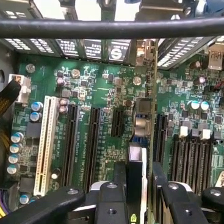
Q1. Measure point <40, 140> to the green motherboard near <216, 110>, straight line. Use centimetres.
A1. 16.8 centimetres

Q2. Say the depth of point <2, 77>. Use centimetres.
A2. 21.0 centimetres

Q3. Give me the depth of point <216, 220>. Use centimetres.
A3. 9.8 centimetres

Q4. Depth reading at the green motherboard near <216, 110> (centimetres)?
A4. 23.0 centimetres

Q5. How far is point <25, 160> to point <221, 90> (centimetres)?
A5. 19.6 centimetres

Q6. What's the depth to point <175, 111> (centimetres)?
A6. 22.8 centimetres

Q7. Camera distance of point <25, 160> (centimetres)?
A7. 22.0 centimetres

